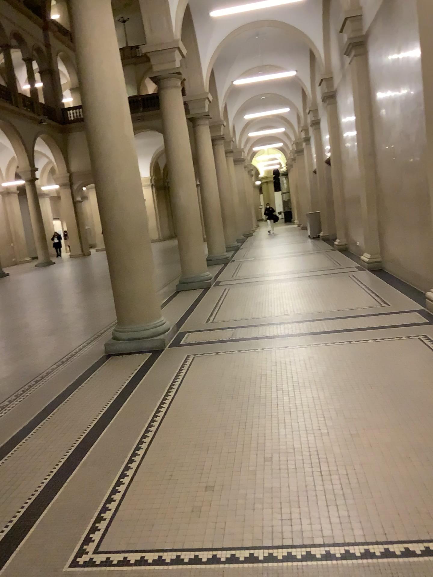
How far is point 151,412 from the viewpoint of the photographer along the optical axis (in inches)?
143

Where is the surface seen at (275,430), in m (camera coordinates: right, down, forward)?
(0.39, 0.96, 3.12)

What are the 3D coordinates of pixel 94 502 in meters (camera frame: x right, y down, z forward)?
(-0.64, 1.17, 2.55)

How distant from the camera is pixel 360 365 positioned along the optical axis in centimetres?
410

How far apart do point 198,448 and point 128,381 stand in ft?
5.09

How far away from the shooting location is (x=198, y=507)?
2.39 metres

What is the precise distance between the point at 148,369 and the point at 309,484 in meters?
2.44

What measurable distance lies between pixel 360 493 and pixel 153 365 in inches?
108

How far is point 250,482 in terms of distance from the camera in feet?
8.39

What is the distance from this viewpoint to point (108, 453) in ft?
10.1

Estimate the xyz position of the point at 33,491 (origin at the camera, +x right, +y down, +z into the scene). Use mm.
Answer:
(-1030, 1186, 2721)

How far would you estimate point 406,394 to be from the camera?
341cm

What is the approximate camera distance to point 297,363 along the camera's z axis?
4.35 metres

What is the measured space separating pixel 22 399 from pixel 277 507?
2817 millimetres

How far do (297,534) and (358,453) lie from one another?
757 millimetres

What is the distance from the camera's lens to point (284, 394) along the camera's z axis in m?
3.68

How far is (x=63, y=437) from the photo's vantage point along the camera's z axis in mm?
3389
